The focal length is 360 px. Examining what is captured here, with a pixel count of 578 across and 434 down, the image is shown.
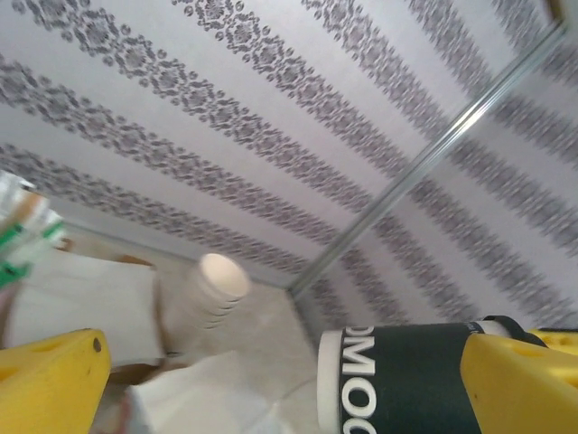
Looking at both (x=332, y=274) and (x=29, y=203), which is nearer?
(x=29, y=203)

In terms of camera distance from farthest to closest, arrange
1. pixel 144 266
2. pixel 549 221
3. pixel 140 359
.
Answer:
pixel 549 221, pixel 144 266, pixel 140 359

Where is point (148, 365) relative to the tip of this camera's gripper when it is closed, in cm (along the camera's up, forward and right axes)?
(-17.2, 40.7, -19.2)

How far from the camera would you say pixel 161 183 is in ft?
2.369

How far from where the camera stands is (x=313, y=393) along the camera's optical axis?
31.50 inches

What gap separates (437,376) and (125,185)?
0.661 meters

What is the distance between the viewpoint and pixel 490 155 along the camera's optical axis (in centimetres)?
83.0

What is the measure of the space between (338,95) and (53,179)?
57.1 cm

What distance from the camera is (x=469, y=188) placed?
0.843m

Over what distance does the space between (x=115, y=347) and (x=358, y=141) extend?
654mm

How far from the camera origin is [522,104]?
0.817 meters

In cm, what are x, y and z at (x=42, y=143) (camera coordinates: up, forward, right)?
(12.9, 59.0, -40.3)

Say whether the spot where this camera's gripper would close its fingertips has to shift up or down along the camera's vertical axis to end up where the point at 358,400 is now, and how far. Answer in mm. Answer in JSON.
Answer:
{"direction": "down", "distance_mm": 63}

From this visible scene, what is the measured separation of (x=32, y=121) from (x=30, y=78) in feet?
0.230

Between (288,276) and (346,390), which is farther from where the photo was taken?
(288,276)

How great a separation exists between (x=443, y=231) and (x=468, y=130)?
0.889ft

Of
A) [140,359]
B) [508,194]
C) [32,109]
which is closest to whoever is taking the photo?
[140,359]

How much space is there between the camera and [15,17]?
0.478m

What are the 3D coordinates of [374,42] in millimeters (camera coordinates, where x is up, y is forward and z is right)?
(348, 694, 180)

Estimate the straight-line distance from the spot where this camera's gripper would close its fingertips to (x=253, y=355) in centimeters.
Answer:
71.6

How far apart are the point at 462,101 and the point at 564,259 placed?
434mm

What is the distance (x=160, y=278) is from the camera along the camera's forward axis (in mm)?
741

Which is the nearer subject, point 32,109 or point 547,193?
point 32,109

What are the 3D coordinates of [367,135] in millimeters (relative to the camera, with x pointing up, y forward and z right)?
(200, 839, 199)

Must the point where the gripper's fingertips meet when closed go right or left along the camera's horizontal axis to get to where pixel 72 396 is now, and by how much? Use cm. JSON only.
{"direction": "left", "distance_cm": 4.9}

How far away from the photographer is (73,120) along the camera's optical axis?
1.921 feet

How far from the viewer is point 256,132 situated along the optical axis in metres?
0.728
